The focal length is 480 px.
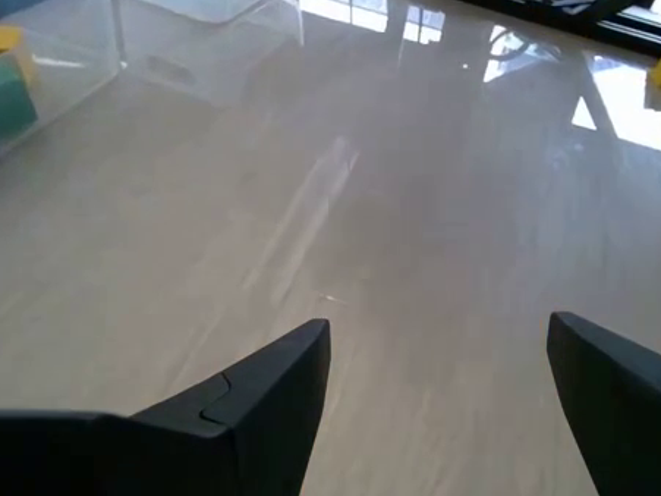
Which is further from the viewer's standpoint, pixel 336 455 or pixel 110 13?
pixel 110 13

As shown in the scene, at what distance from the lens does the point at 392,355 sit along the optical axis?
0.242 m

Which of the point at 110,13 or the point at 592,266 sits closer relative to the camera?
the point at 592,266

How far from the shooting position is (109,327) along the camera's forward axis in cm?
24.2

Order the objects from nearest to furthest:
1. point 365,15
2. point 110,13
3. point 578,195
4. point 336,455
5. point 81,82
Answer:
point 336,455, point 578,195, point 81,82, point 110,13, point 365,15

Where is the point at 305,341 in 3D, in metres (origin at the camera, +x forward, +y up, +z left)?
(0.089, -0.017, 0.004)

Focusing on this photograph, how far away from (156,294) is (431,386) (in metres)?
0.150

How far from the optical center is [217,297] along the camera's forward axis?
0.259m

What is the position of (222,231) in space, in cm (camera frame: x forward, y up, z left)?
(29.0, 1.0, 6.3)

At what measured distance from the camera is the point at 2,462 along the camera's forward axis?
0.039m

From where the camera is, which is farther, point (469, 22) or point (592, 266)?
point (469, 22)

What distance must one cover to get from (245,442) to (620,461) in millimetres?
60

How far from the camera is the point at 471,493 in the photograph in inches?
7.89

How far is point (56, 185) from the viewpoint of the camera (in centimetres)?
30.3

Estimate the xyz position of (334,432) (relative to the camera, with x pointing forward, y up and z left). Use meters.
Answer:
(0.215, -0.084, -0.002)

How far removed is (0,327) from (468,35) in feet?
1.578

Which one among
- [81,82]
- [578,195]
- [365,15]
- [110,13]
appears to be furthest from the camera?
[365,15]

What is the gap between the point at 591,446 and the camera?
81mm

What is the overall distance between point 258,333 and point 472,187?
0.617 feet

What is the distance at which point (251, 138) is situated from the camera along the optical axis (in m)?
0.351

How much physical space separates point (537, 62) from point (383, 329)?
37.8 cm

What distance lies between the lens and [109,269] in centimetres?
26.6

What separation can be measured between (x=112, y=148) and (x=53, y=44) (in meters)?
0.148
